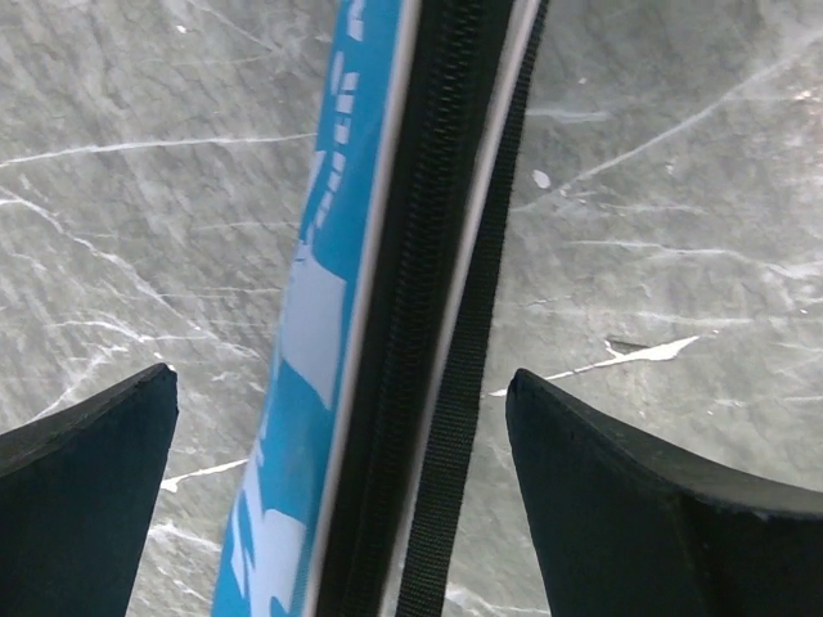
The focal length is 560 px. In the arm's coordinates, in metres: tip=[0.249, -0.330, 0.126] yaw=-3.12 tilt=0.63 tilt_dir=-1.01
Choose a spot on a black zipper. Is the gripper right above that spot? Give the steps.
Black zipper: at (419, 257)
Where the gripper would land: (342, 376)
Error right in the picture ≈ 0.029 m
Error up in the picture ≈ 0.043 m
Picture right, in the arm's axes = (cos(yaw), sin(yaw)) = (cos(-3.12), sin(-3.12)) = (-1.000, -0.022)
Picture up, in the arm's axes = (-sin(yaw), cos(yaw)) = (0.022, -1.000)
Move = error right · picture right + error up · picture up = 0.029 · (-1.000, -0.022) + 0.043 · (0.022, -1.000) = (-0.028, -0.044) m
Target = tip + move = (0.249, -0.330) + (-0.028, -0.044) = (0.221, -0.374) m
Length of the move = √((-0.028)² + (-0.044)²) = 0.052 m
Lined up (within 0.02 m)? 0.052 ≥ 0.02, so no
